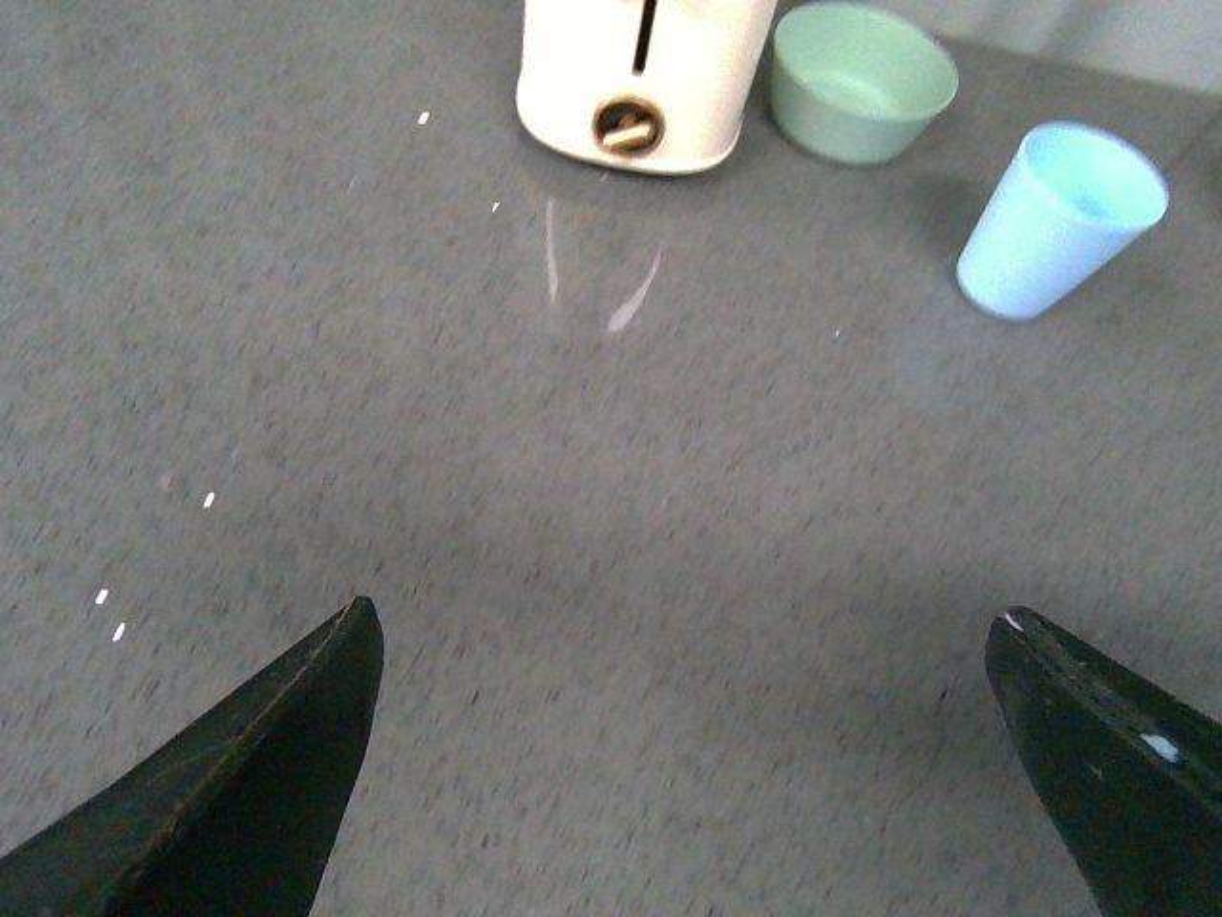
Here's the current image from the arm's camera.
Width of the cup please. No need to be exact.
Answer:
About 7 cm.
